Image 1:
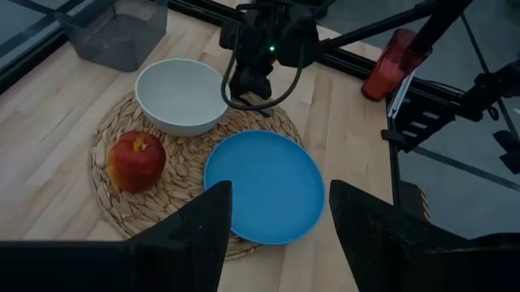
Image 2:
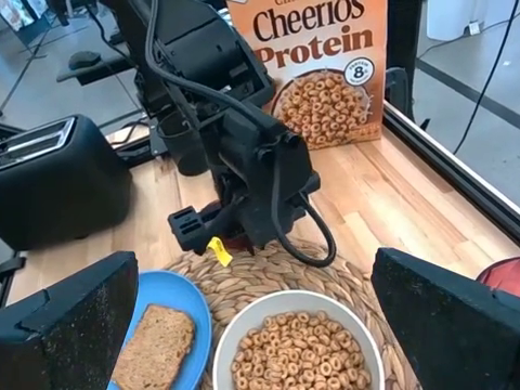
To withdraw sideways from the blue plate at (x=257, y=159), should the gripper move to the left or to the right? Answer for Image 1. Right.
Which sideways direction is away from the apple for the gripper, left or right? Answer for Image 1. Right.
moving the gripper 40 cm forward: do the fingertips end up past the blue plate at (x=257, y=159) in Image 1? Yes.
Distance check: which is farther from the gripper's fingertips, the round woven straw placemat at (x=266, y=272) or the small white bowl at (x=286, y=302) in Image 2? The round woven straw placemat.
